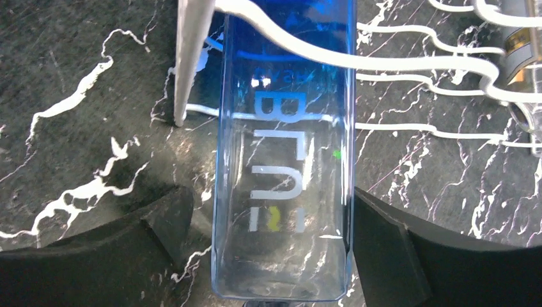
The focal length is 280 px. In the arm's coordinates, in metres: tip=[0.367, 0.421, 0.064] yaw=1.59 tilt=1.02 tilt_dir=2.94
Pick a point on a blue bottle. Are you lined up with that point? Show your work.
Blue bottle: at (281, 256)
Spot straight below the gripper: (268, 191)
Error right in the image ≈ -0.006 m (measured parallel to the ground, though from here the point appears right of the landing spot)
Error up in the image ≈ -0.025 m
Image right, in the arm's axes = (cos(yaw), sin(yaw)) = (cos(1.59), sin(1.59)) = (-0.019, 1.000)
Image up, in the arm's axes = (-sin(yaw), cos(yaw)) = (-1.000, -0.019)
Move = error right × image right + error up × image up = -0.006 × (-0.019, 1.000) + (-0.025) × (-1.000, -0.019) = (0.025, -0.006) m
Target = tip + move = (0.367, 0.421) + (0.025, -0.006) = (0.392, 0.415) m
Distance to move = √(0.025² + (-0.006)²) = 0.026 m
Lined up (within 0.02 m)? 0.026 ≥ 0.02, so no
